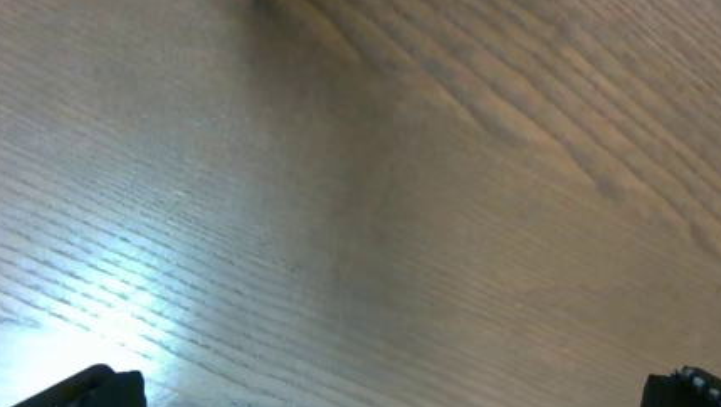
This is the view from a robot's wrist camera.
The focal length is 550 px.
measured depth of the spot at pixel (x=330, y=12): 273 mm
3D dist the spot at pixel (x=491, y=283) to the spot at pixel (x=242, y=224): 145 mm
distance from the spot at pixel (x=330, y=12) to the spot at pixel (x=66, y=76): 125 mm
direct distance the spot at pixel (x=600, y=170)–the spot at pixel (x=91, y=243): 280 mm
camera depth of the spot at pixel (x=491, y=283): 316 mm
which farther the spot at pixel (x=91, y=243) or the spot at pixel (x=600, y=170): The spot at pixel (x=600, y=170)
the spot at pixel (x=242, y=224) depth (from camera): 280 mm
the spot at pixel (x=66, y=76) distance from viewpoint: 253 mm
